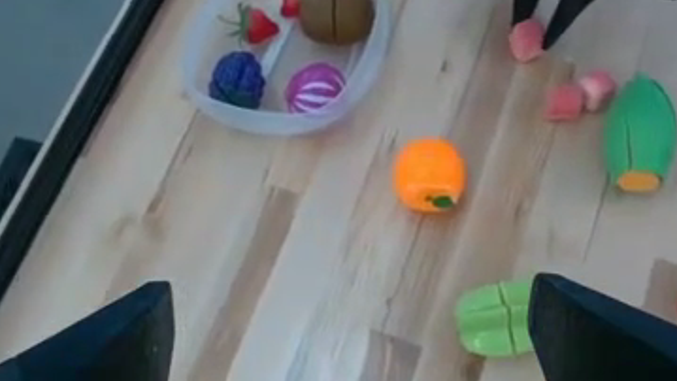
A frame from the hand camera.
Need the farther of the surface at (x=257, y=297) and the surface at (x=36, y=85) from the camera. the surface at (x=36, y=85)
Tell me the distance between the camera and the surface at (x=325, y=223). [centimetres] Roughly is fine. approx. 50 cm
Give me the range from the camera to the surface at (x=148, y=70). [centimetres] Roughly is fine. approx. 59 cm
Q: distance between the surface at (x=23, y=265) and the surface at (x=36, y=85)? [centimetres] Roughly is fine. approx. 138 cm
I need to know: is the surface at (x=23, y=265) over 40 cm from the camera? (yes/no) yes
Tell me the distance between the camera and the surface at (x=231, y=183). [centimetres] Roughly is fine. approx. 53 cm
